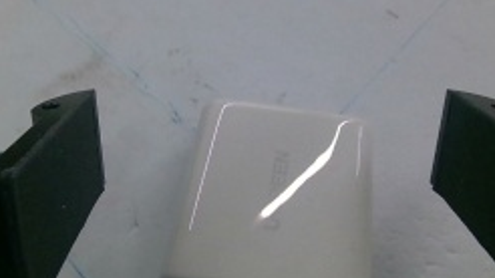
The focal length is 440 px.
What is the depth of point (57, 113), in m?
0.090
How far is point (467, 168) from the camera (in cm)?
9.2
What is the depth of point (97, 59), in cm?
16.4
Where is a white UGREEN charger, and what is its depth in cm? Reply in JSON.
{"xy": [268, 250], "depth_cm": 10.1}
